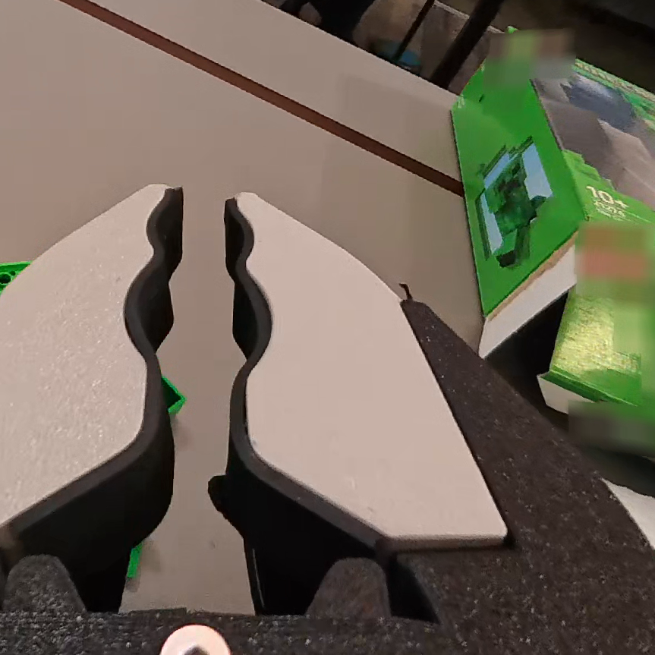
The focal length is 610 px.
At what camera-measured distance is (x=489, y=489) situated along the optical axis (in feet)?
0.248

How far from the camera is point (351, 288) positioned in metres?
0.100

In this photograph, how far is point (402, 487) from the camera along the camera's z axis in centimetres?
7.4

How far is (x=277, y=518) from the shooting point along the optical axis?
74mm

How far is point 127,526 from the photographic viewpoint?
7.2 cm

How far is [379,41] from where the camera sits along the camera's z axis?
2.689m

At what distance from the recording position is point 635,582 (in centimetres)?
7.1

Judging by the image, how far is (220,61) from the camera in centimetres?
41.1

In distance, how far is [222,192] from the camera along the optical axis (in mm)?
316
